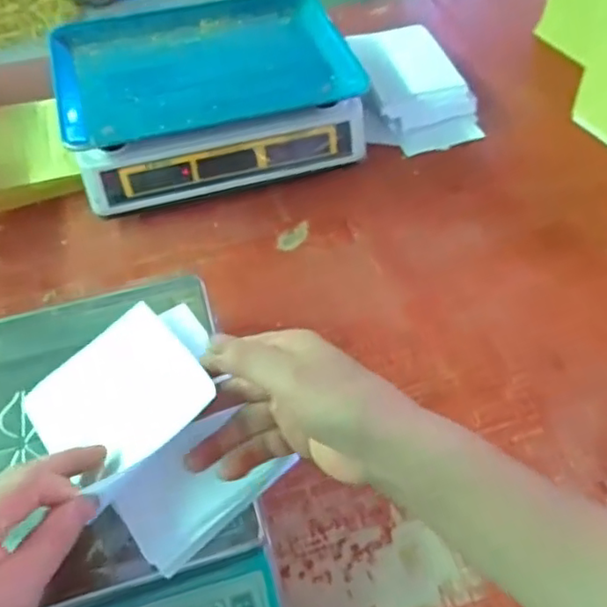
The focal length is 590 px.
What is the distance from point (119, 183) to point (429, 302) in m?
0.348

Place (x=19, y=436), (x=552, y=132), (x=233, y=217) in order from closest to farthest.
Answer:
(x=19, y=436) < (x=233, y=217) < (x=552, y=132)

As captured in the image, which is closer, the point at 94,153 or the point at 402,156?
the point at 94,153

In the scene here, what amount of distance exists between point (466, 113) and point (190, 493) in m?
0.573

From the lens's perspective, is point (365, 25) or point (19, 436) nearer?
point (19, 436)

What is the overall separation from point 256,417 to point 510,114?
59.3 cm

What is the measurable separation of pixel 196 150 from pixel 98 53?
0.190 meters

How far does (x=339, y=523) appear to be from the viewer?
1.576 feet

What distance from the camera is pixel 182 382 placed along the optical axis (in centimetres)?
39.3

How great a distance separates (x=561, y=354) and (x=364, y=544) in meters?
0.259

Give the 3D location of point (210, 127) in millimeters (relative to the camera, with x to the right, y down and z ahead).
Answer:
(-98, -186, 629)

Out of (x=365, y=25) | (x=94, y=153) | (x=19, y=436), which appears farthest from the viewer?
(x=365, y=25)

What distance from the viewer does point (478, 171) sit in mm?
700

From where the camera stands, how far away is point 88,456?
364 mm

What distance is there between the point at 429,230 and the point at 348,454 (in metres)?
0.388

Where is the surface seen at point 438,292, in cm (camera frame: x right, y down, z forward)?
(13.7, -1.1, 60.4)

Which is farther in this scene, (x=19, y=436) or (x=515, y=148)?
(x=515, y=148)

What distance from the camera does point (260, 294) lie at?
0.616 meters

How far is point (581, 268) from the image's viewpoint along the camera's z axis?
620 millimetres

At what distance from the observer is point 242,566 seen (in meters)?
0.387

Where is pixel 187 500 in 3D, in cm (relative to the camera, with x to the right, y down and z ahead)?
(-7.5, 12.8, 38.7)

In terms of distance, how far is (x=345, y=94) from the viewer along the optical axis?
0.642m

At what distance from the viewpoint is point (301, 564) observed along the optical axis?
46.2 centimetres
